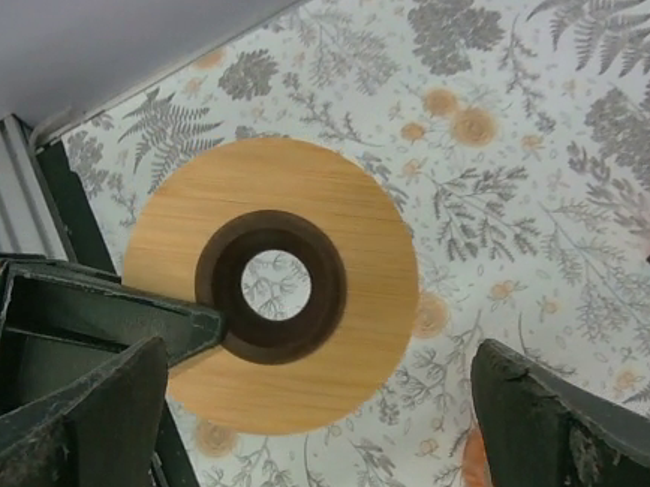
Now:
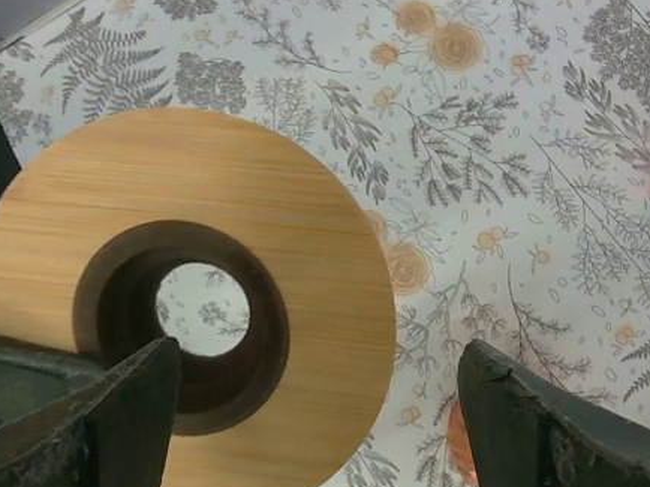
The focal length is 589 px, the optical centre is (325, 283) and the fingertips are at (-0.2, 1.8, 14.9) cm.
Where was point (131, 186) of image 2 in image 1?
[243, 187]
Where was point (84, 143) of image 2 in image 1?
[211, 159]
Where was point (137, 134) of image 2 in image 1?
[247, 153]
